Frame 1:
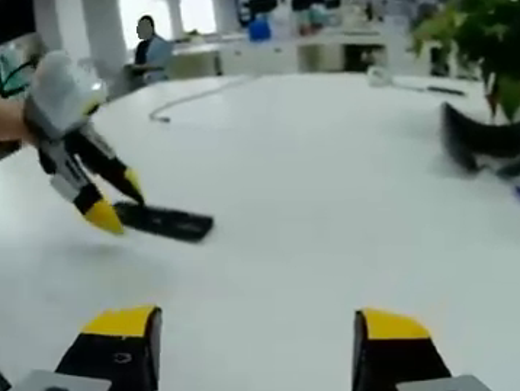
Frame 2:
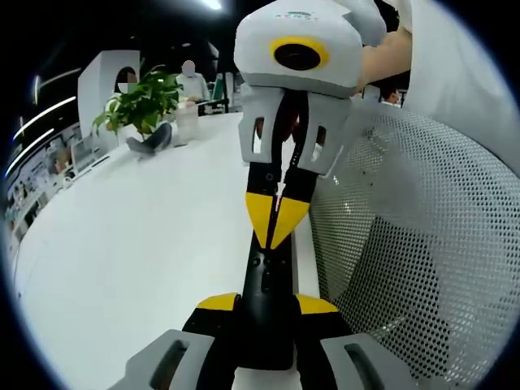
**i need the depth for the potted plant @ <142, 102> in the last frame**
Approx. 14.1 in.

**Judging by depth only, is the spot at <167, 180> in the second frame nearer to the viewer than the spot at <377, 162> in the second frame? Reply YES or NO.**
NO.

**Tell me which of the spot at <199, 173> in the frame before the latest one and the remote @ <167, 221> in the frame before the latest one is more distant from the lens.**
The spot at <199, 173> in the frame before the latest one.

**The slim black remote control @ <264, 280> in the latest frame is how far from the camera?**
Approx. 4.3 in.

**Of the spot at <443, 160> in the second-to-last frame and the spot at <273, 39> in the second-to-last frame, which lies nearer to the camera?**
The spot at <443, 160> in the second-to-last frame.

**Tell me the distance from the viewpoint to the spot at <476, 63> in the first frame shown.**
Approx. 14.4 in.

